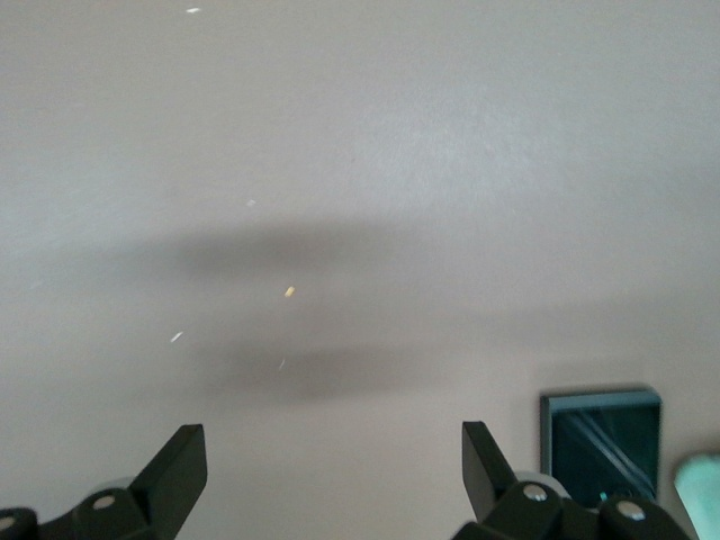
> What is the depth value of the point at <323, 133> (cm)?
I'd say 26.3 centimeters.
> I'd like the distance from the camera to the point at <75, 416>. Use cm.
About 29.5 centimeters.
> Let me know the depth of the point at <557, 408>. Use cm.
Close to 28.0 centimeters.
